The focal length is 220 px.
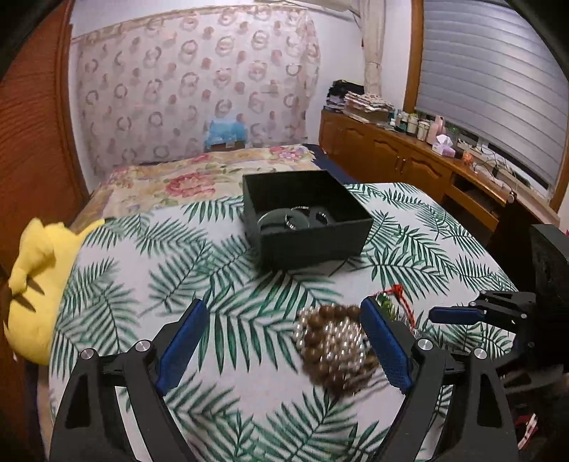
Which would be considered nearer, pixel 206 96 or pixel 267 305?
pixel 267 305

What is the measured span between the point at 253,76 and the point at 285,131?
0.645m

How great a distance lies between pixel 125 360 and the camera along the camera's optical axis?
0.184ft

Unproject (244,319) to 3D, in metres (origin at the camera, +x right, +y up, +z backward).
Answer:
(-0.037, -0.072, -0.192)

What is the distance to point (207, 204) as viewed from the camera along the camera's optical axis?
0.326m

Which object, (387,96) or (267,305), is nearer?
(267,305)

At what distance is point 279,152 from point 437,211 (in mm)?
1176

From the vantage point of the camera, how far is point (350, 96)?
1.497 m

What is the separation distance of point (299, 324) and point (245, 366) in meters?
0.062

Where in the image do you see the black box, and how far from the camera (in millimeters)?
[316,245], 225 millimeters

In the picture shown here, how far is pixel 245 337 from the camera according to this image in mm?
178

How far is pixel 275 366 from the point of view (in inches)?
6.30

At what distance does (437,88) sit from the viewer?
1.098 meters

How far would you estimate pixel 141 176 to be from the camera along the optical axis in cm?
103.9

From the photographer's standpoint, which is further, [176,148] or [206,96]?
[176,148]

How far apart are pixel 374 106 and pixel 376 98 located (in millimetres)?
224

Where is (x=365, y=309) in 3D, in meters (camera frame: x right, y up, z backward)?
(0.042, -0.035, -0.105)

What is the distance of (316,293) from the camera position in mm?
219
